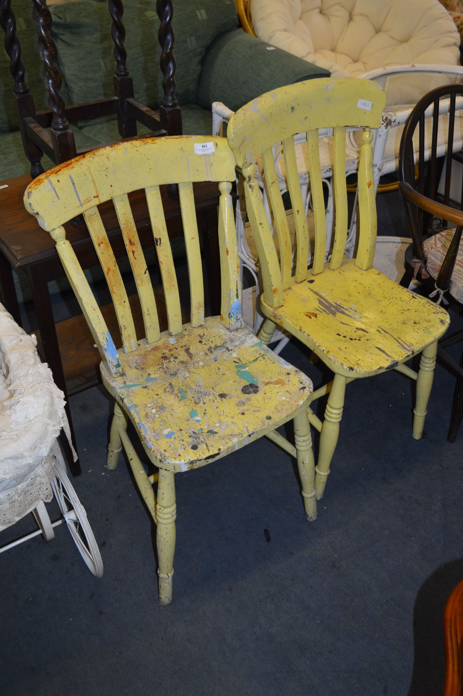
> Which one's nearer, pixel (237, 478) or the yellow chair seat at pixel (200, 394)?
the yellow chair seat at pixel (200, 394)
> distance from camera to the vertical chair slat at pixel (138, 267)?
about 1.79 m
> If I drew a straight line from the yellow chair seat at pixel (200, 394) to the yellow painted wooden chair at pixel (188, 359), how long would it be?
about 0.11 m
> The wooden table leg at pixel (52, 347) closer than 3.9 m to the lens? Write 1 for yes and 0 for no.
1
